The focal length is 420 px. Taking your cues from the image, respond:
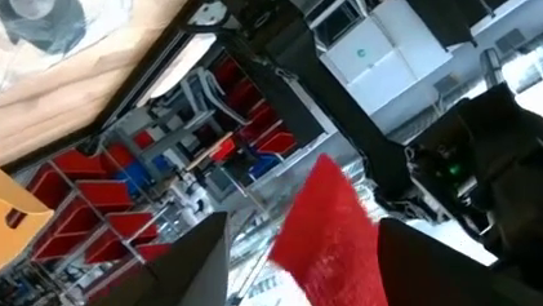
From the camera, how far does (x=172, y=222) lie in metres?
3.516

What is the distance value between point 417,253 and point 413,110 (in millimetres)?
5166

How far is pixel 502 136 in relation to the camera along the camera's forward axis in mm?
261

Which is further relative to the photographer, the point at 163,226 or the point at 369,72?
the point at 369,72

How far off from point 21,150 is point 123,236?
8.259 ft

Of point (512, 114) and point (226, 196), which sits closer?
point (512, 114)

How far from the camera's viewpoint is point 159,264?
0.239 feet

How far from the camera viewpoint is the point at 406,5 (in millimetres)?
4304

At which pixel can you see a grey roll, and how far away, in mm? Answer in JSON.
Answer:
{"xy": [39, 3], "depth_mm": 344}

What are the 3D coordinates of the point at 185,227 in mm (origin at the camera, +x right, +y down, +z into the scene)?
(-750, 649, 3587)

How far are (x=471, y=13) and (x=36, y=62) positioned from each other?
4.217 m

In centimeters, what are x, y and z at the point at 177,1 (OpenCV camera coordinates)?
(-12.8, -20.4, 56.5)

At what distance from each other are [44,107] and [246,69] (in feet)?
13.329

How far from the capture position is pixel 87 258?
10.342 ft

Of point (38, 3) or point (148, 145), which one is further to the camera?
point (148, 145)

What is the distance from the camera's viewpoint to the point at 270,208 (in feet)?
18.536

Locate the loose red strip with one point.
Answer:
(348,274)

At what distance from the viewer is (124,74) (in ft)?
2.131

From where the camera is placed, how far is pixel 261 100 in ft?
15.192
